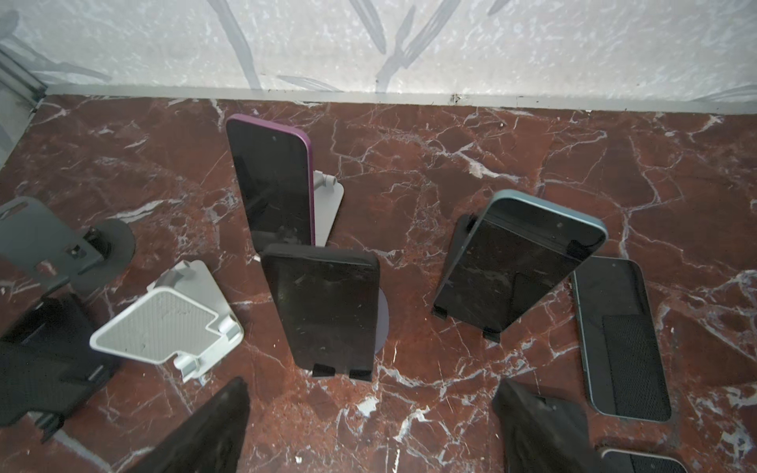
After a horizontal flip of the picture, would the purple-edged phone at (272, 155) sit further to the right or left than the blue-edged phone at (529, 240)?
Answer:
right
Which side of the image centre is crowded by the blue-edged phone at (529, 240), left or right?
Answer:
right
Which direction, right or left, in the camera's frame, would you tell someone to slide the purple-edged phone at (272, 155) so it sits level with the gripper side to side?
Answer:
right
